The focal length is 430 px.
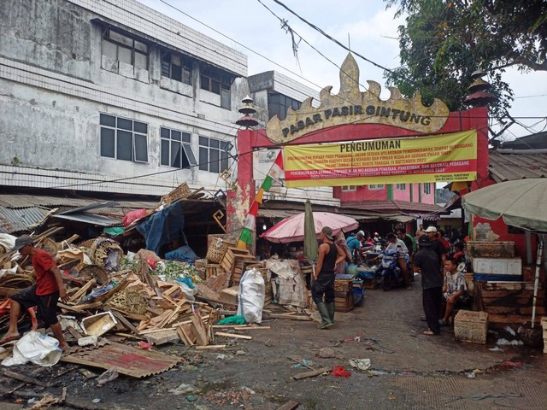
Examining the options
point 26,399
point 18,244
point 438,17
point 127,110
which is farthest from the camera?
point 127,110

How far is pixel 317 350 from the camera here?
22.5ft

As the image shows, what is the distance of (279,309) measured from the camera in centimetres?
1009

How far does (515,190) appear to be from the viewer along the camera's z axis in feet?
22.9

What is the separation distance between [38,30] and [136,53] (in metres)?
3.79

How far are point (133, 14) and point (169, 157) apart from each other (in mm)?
5701

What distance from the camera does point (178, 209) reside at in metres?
12.3

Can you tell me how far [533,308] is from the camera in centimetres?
714

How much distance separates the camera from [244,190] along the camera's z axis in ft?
39.7

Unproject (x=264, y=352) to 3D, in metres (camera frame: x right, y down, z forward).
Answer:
(-0.14, 2.33, 6.86)

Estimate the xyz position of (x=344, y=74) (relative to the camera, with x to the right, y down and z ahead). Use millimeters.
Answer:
(1755, -3243, 10789)

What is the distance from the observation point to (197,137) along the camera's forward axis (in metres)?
19.6

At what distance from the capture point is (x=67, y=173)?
15.0 metres

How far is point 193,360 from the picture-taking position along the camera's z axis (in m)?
6.35

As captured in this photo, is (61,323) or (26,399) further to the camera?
(61,323)

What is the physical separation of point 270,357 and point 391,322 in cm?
340

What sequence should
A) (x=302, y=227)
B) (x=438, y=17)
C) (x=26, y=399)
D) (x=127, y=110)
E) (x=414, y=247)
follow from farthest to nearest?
1. (x=414, y=247)
2. (x=127, y=110)
3. (x=438, y=17)
4. (x=302, y=227)
5. (x=26, y=399)

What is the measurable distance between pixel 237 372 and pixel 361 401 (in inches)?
69.9

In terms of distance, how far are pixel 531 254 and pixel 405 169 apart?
326 cm

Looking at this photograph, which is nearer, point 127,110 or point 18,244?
point 18,244

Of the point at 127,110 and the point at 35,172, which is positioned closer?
the point at 35,172

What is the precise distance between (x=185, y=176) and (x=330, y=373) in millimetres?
14262

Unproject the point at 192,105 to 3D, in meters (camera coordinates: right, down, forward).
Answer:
(-3.66, -4.51, 19.64)
